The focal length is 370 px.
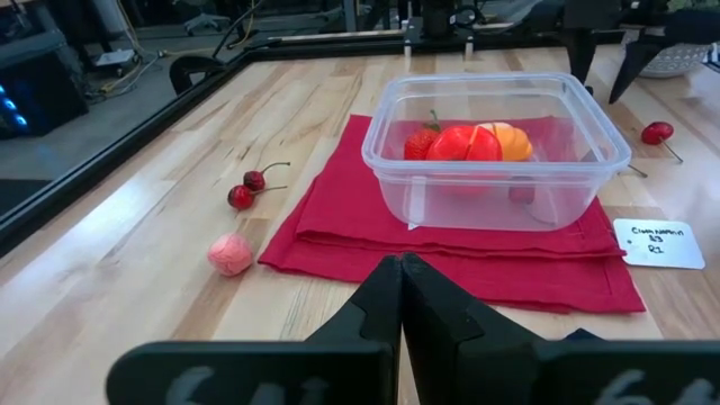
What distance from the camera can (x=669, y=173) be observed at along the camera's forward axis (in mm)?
332

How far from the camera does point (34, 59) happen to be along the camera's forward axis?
271.0 cm

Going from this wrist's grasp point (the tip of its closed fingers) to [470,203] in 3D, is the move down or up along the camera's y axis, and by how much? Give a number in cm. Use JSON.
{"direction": "up", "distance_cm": 2.1}

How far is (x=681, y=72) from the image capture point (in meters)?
0.500

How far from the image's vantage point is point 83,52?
11.691 ft

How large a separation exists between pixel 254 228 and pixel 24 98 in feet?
11.405

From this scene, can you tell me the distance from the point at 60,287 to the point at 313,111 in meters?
0.347

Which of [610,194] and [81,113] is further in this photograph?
[81,113]

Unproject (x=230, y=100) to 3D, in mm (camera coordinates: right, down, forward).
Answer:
(-214, -169, 583)

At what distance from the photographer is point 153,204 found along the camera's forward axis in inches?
14.32

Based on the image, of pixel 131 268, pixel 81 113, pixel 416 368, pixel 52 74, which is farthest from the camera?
pixel 81 113

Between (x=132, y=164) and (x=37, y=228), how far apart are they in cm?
12.0

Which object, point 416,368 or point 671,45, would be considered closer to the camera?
point 416,368

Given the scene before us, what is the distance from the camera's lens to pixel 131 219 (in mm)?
346

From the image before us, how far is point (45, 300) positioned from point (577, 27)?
539 millimetres

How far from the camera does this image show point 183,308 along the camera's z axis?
0.254m

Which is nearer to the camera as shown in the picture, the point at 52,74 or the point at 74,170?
the point at 74,170

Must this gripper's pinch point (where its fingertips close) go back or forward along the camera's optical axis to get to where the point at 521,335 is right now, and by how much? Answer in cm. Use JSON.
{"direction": "back", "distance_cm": 5.0}

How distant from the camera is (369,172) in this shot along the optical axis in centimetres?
36.3

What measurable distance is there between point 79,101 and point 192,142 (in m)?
3.502

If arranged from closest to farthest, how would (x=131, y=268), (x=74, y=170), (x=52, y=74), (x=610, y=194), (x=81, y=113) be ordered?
(x=131, y=268)
(x=610, y=194)
(x=74, y=170)
(x=52, y=74)
(x=81, y=113)

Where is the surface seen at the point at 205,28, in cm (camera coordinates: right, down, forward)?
(-223.6, -250.3, 510.5)

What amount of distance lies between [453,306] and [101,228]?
1.230 ft

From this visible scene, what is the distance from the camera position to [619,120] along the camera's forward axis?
421 mm

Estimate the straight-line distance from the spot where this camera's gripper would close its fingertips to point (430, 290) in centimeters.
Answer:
3.1

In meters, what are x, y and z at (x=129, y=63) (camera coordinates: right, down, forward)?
(-2.334, -1.421, 3.601)

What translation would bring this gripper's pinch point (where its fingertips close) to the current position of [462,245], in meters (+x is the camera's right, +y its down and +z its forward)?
(0.063, 0.011, 0.160)
